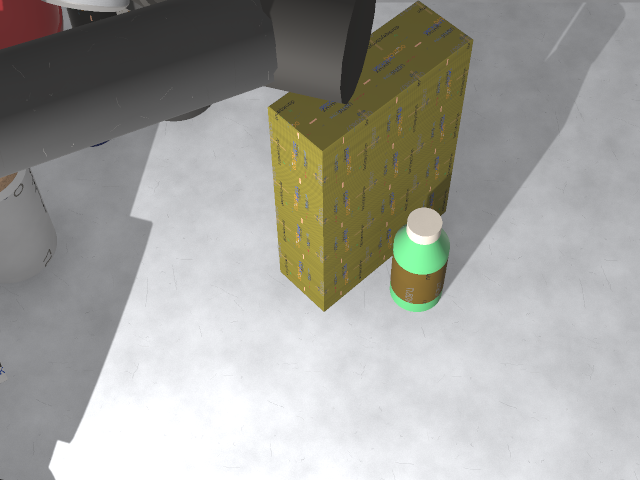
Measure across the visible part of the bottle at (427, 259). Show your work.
Actual size ≈ 4.8 cm
Opposite edges: (392, 256), (447, 262)
Size in the image = √((447 − 392)² + (262 − 256)²) = 55 px
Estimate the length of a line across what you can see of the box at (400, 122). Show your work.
Actual size ≈ 21.5 cm
Opposite edges: (277, 225), (468, 67)
Size in the image = √((468 − 277)² + (225 − 67)²) = 248 px
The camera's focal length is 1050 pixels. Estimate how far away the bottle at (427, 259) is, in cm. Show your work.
Depth = focal length × actual size / size in the image = 1050 × 4.8 / 55 = 91.6 cm
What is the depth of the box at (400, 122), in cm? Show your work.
Depth = focal length × actual size / size in the image = 1050 × 21.5 / 248 = 91.0 cm
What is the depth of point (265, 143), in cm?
109.4
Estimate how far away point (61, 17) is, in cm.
109.5
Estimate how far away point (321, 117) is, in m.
0.798
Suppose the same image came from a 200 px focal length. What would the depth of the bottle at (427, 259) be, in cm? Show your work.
Depth = focal length × actual size / size in the image = 200 × 4.8 / 55 = 17.5 cm
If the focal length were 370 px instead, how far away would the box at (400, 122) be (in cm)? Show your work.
Depth = focal length × actual size / size in the image = 370 × 21.5 / 248 = 32.1 cm
